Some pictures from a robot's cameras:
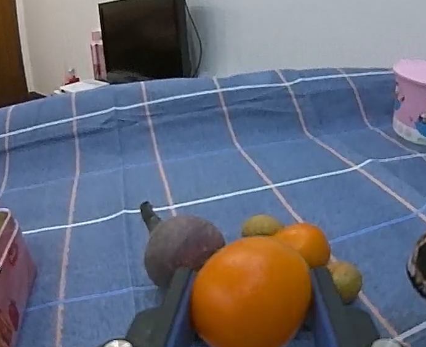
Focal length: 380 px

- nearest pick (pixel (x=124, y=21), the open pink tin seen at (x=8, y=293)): the open pink tin seen at (x=8, y=293)
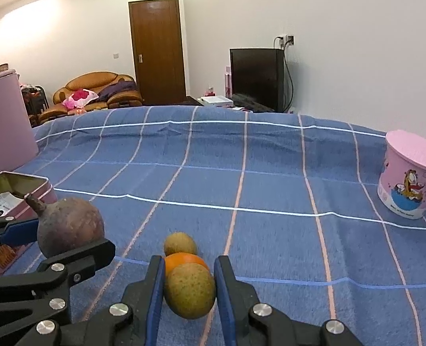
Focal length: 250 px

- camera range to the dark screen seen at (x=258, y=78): 169.4 cm
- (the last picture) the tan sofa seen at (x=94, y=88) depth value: 338.5 cm
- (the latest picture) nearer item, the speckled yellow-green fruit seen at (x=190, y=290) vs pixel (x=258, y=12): the speckled yellow-green fruit seen at (x=190, y=290)
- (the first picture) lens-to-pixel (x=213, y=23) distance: 162.5 cm
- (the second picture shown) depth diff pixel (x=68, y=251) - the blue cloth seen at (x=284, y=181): -20.1 cm
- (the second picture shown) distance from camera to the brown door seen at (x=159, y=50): 393.0 cm
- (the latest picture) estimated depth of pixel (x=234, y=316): 7.2 cm
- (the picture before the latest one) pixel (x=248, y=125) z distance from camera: 44.1 cm
